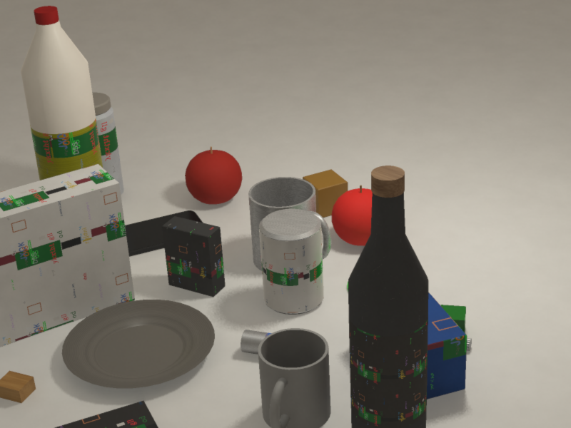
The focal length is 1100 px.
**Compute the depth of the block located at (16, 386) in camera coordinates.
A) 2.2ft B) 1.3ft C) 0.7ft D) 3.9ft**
D

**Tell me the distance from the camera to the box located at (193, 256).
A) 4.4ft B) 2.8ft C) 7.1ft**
A

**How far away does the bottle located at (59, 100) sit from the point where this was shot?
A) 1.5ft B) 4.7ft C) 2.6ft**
B

